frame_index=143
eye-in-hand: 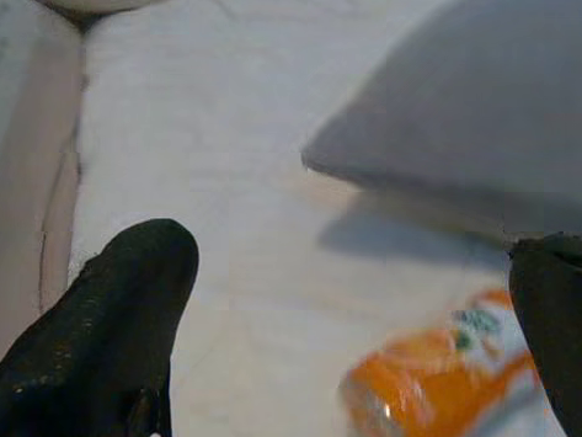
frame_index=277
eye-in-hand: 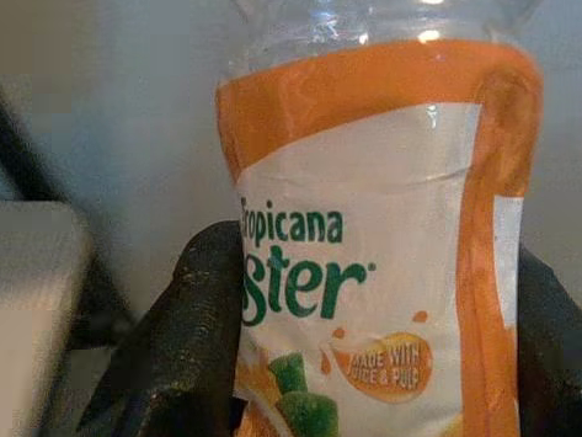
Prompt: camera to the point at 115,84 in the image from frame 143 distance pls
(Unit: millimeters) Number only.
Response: 700

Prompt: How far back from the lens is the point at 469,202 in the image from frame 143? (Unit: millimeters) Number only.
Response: 281

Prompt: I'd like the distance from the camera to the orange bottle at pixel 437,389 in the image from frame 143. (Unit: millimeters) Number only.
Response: 216

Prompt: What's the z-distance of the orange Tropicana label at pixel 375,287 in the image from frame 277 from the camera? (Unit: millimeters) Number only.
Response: 63

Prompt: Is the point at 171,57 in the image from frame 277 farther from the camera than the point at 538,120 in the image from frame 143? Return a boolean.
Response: true

